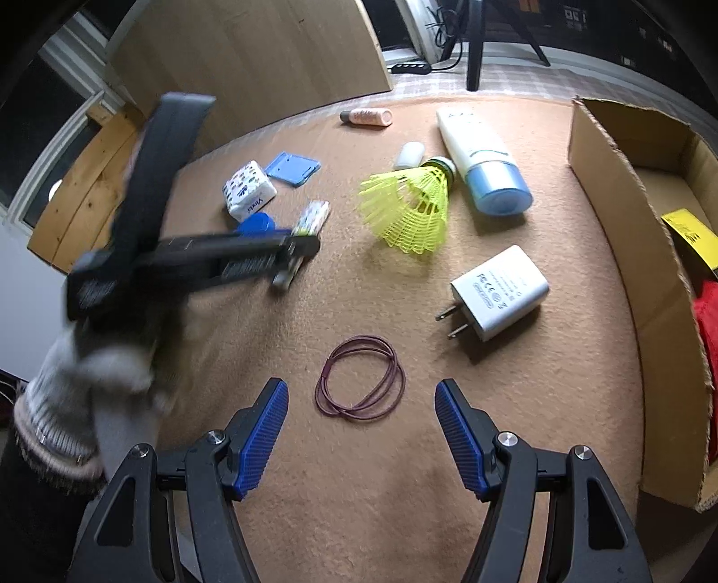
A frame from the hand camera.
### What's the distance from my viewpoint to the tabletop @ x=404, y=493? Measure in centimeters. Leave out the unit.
13.0

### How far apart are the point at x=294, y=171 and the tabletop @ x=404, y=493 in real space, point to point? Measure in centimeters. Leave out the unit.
31.1

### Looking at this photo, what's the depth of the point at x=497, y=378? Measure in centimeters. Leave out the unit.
13.6

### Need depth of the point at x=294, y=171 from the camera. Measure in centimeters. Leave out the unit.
27.3

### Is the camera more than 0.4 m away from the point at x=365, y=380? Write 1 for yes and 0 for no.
0

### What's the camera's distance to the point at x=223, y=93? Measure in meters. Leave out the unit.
0.333

